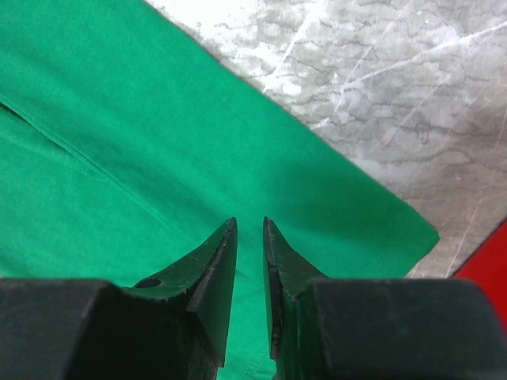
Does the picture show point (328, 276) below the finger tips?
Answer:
yes
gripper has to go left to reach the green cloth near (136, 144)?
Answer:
yes
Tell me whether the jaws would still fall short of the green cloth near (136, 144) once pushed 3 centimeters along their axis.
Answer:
yes
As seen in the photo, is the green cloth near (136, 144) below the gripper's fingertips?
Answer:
no
